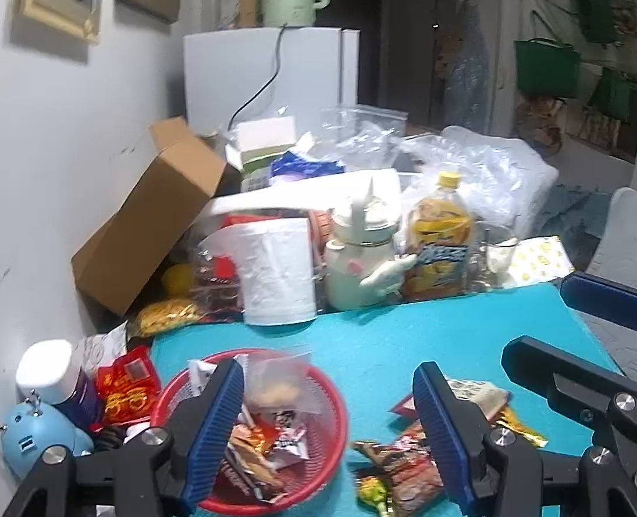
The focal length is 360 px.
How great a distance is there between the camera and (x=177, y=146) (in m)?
0.454

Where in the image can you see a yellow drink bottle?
(440, 246)

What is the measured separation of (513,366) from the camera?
0.107 metres

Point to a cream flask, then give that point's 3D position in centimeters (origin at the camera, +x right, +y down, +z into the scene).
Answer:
(362, 260), at (5.5, 0.2, 45.0)

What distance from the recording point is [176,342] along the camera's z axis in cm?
43.0

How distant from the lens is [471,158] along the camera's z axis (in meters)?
0.820

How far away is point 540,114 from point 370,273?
6.437 feet

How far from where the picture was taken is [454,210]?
464mm

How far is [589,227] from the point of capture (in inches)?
55.79

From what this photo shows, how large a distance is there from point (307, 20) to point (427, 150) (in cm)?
52.6

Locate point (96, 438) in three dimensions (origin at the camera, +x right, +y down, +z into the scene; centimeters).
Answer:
(-22.5, 17.8, 27.4)

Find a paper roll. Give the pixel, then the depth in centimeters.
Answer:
(277, 275), 43.3 centimeters

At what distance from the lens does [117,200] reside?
2.003ft

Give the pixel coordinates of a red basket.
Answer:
(327, 440)

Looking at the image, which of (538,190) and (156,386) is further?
(538,190)

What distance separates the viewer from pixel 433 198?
1.567 feet

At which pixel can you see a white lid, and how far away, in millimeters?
(47,367), 266 millimeters

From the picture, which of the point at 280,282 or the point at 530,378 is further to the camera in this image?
the point at 280,282

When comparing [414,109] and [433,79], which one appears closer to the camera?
[433,79]

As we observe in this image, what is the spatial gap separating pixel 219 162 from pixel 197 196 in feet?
0.619

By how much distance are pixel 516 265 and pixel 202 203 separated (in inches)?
20.38

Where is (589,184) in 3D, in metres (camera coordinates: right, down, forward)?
(1.719, -0.498, 1.769)

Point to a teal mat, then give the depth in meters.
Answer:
(385, 347), 0.426 meters
